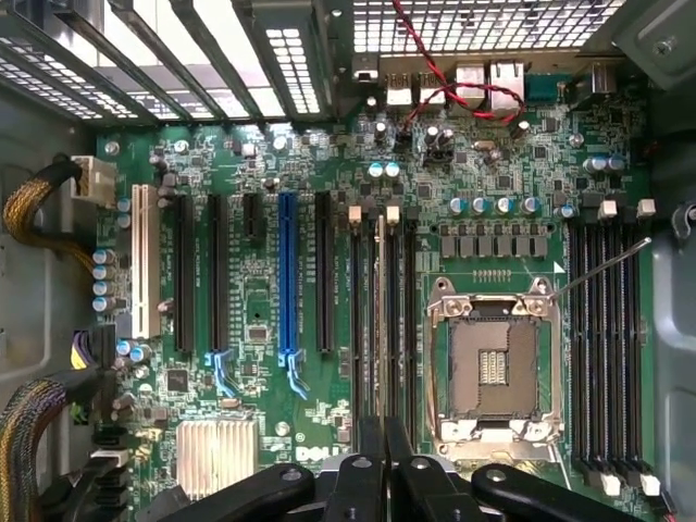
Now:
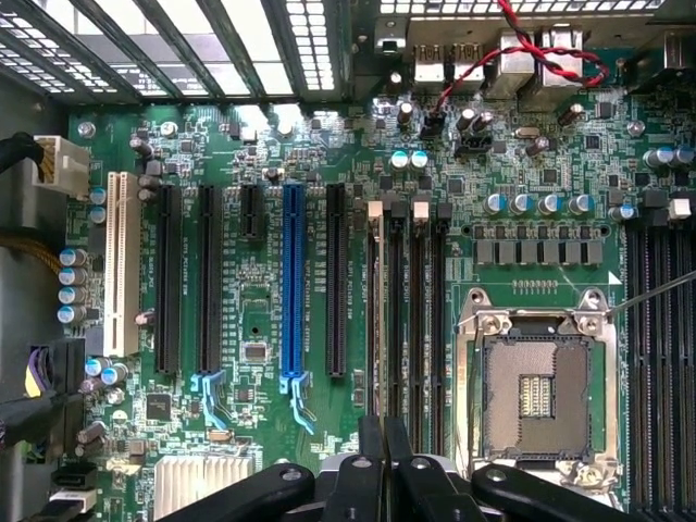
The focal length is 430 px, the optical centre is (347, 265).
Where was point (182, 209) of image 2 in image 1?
[193, 214]
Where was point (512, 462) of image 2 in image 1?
[473, 423]
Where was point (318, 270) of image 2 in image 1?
[309, 264]
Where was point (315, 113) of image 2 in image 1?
[305, 131]
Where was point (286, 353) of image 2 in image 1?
[283, 334]
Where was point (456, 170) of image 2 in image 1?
[424, 177]
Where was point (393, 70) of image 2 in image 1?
[369, 94]
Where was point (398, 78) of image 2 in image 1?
[373, 102]
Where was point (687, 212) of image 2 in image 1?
[614, 212]
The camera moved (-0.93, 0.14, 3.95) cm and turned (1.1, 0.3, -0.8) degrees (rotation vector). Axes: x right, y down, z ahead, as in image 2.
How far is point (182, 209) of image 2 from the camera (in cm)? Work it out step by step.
Same point in image 1: (193, 214)
Lens distortion: small
Corrected for the turn = (193, 214) rotated by (-1.1, -0.3, 0.8) degrees = (191, 220)
Disparity in y = 220 - 209 = 11 px
Pixels from centre = 220 - 265 = -45 px
Depth = (focal length * move down - pixels from centre * move ahead) / disparity = (430 * 0.14 - (-45) * 3.95) / 11 = (60.2 - (-177.75)) / 11 = 237.95 / 11 = 21.6 cm
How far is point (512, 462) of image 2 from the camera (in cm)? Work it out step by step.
Same point in image 1: (473, 423)
Lens distortion: small
Corrected for the turn = (473, 423) rotated by (-1.1, -0.3, 0.8) degrees = (469, 434)
Disparity in x = 469 - 512 = -43 px
Pixels from centre = 469 - 347 = 122 px
Depth = (focal length * move right - pixels from centre * move ahead) / disparity = (430 * (-0.93) - 122 * 3.95) / (-43) = (-399.9 - 481.9) / (-43) = -881.8 / (-43) = 20.5 cm
